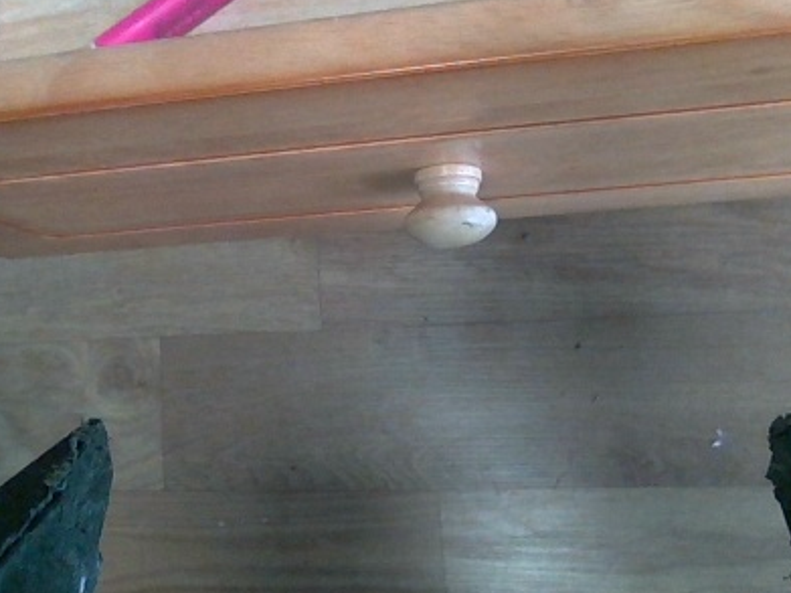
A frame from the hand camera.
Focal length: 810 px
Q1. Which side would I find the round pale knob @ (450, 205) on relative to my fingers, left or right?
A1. Easy: right.

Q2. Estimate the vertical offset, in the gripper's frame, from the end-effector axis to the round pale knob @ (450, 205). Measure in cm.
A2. The gripper should go 2.3 cm down.

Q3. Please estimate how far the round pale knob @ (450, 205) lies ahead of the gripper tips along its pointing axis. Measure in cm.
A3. Around 11.4 cm to go.

